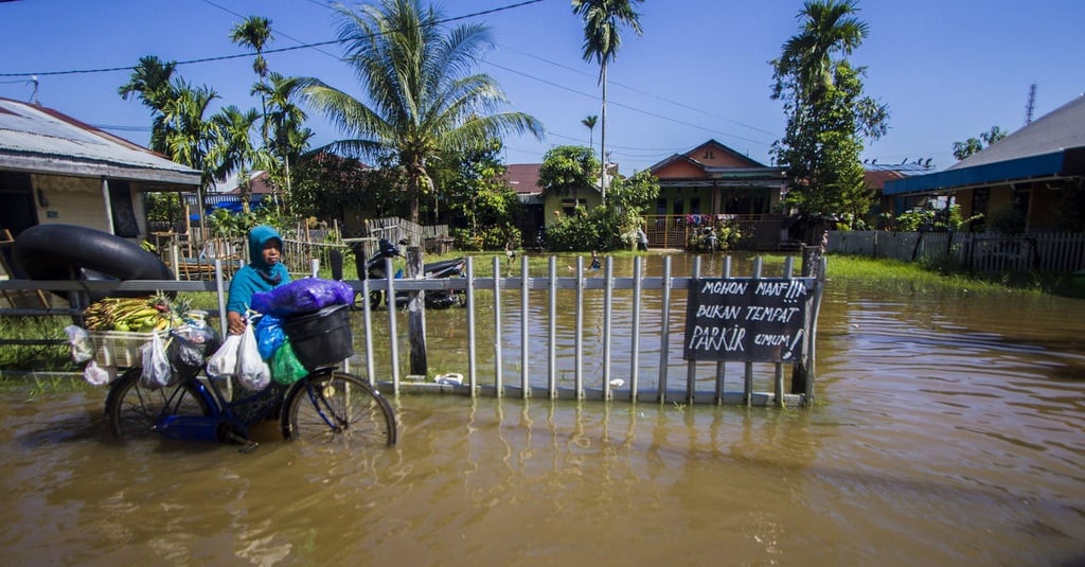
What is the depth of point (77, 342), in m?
4.01
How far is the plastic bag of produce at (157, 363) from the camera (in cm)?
361.3
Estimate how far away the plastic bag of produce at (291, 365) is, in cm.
341.6
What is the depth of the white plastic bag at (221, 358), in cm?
338.3
